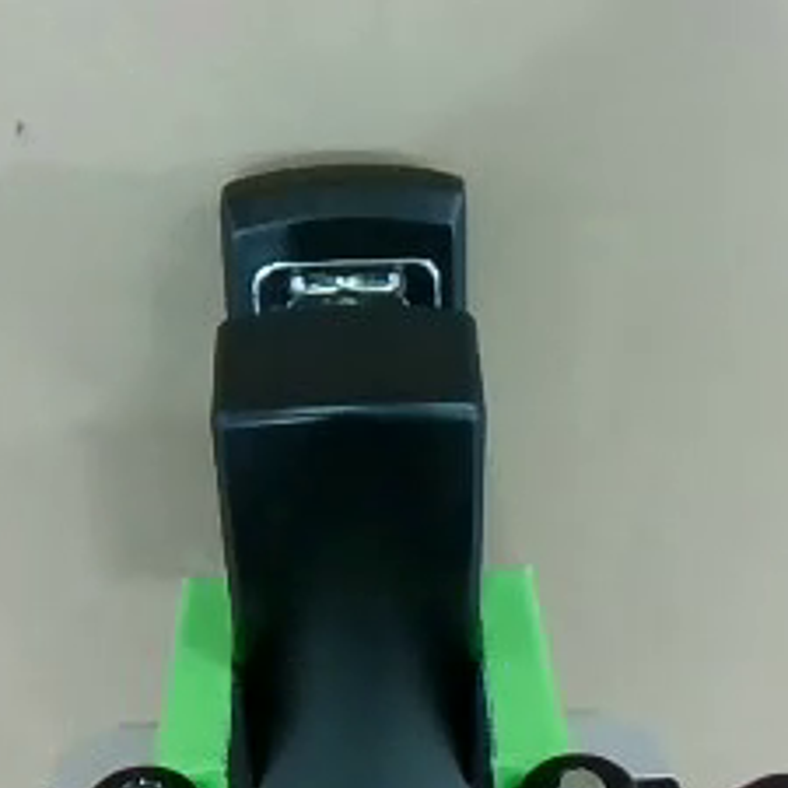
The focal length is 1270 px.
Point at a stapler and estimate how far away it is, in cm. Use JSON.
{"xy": [344, 481], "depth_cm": 11.7}
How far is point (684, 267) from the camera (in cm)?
17.7
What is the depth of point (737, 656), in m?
0.199
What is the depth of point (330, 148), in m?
0.172
